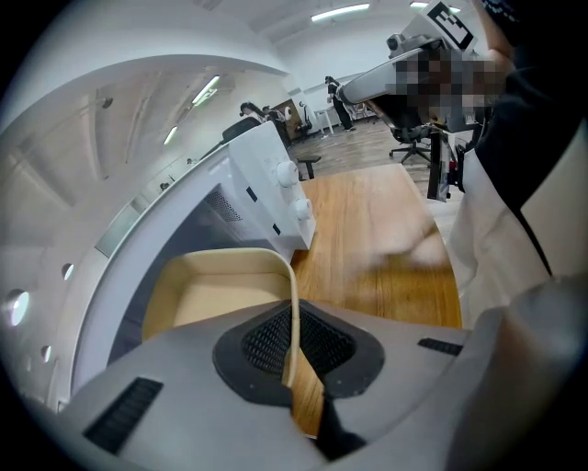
Prompt: How far does the camera sit from the point at (344,249)? Measure in cm. Return JSON.
Response: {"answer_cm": 27.4}

Prompt: If I'm looking through this camera, how far away is the point at (195,264)? Measure in cm. Return JSON.
Response: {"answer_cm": 13.9}

Prompt: which one is more distant the point at (246,293) or the point at (236,239)
Return JSON.
Response: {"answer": "point at (236,239)"}

